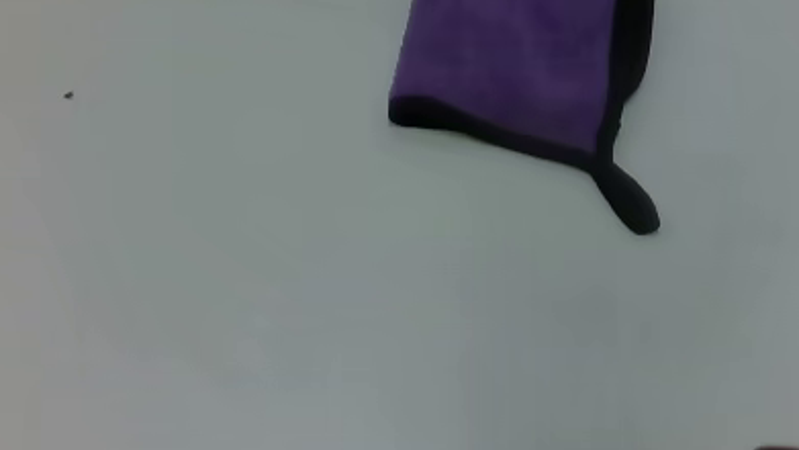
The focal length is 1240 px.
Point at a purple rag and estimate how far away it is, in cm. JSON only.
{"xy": [526, 46], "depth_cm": 58.7}
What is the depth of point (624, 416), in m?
0.510
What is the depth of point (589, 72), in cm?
57.9
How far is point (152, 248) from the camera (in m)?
0.550
